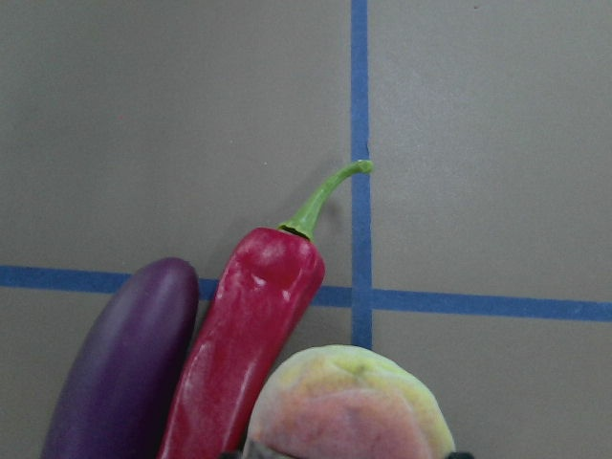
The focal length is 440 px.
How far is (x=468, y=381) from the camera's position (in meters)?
0.21

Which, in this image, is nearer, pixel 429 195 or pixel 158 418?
pixel 158 418

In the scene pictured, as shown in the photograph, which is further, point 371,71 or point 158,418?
point 371,71

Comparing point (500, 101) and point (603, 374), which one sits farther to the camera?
point (500, 101)

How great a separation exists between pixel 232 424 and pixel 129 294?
2.74 inches

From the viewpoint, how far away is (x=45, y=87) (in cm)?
24.3

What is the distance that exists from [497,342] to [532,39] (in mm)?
189

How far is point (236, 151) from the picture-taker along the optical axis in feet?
0.78

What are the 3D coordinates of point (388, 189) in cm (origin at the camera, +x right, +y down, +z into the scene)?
(4.4, -2.0, 23.6)

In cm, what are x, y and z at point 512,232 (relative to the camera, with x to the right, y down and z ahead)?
(10.9, 0.3, 23.4)

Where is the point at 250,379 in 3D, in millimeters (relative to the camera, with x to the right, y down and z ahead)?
(-22, 59, 172)

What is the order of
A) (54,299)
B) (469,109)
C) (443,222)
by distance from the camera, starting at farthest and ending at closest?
1. (469,109)
2. (443,222)
3. (54,299)

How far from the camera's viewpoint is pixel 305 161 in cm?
23.9

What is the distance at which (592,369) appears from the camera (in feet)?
0.71

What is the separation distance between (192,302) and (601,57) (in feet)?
0.93

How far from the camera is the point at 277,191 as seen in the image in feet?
0.76

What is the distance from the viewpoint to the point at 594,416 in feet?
0.69

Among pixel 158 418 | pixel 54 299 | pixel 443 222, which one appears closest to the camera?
pixel 158 418

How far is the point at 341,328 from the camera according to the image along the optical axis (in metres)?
0.21

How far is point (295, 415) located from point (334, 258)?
0.09 m

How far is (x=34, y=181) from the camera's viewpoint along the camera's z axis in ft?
0.74

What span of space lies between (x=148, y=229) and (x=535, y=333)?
200 mm

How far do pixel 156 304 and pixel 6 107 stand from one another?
0.15 m
